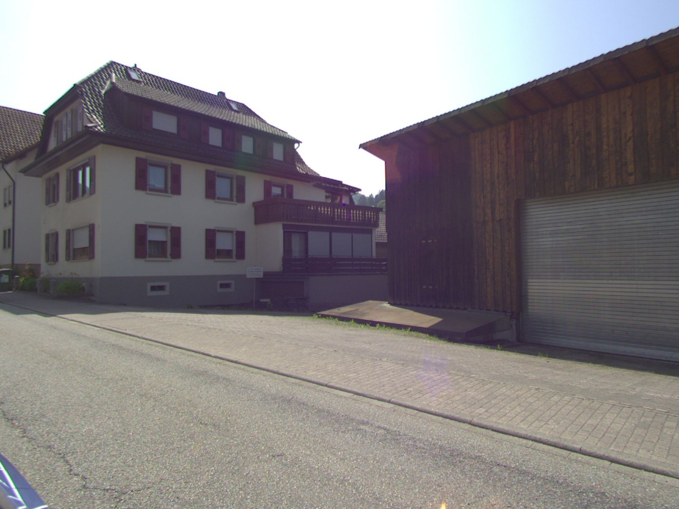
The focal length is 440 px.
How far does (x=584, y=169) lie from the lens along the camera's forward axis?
11.7m

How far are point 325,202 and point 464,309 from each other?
15767 millimetres

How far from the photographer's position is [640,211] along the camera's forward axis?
1092 cm

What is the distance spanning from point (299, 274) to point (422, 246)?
8.20 meters

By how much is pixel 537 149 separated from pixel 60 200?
22411mm

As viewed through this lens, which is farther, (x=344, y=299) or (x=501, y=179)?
(x=344, y=299)

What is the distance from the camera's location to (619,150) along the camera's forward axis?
36.0 feet

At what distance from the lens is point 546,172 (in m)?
12.6

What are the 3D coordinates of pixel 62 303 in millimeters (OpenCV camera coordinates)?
(-10443, 1803, 17130)

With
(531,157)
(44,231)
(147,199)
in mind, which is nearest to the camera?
(531,157)

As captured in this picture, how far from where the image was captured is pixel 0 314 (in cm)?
1369

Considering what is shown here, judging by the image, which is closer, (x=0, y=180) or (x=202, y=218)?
(x=202, y=218)

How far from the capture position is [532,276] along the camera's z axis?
13280mm

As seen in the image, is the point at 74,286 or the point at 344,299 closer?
the point at 74,286

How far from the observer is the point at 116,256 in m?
19.6

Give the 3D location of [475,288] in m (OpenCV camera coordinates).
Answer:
(4.51, 1.11, 14.60)

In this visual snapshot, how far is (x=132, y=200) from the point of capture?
20201 millimetres

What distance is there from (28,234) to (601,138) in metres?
32.9

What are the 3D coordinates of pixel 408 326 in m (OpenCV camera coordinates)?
(2.16, 2.19, 13.84)

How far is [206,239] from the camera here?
74.2ft

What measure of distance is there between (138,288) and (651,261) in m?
19.2

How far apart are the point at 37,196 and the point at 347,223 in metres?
21.1

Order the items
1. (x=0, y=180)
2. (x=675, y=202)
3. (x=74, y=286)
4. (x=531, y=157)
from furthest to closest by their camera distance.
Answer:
(x=0, y=180)
(x=74, y=286)
(x=531, y=157)
(x=675, y=202)
